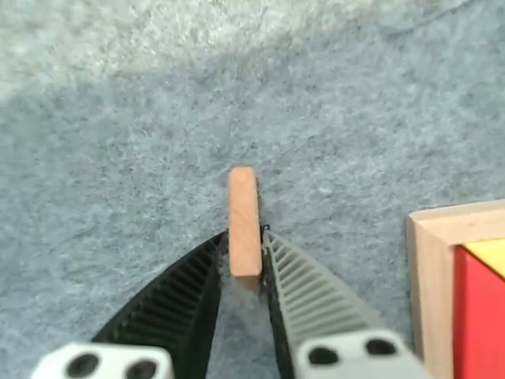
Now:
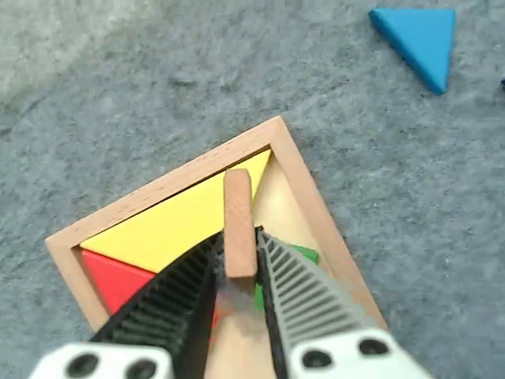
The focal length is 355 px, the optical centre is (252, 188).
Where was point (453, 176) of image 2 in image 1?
out of view
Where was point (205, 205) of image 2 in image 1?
out of view
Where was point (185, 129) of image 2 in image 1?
out of view
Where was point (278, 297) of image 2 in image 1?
on the gripper
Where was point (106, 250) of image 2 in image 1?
[500, 265]
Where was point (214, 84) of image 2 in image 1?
out of view
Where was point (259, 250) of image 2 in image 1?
on the gripper
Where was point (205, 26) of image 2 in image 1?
out of view
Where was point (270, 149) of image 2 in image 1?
out of view
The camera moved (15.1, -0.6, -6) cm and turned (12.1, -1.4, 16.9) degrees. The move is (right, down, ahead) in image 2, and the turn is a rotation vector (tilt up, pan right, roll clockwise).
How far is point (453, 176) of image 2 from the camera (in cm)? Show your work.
In image 1: out of view, so can't triangulate
Depth by eye ≈ 16.3 cm
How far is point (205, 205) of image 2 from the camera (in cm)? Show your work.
In image 1: out of view, so can't triangulate
Depth by eye ≈ 15.8 cm
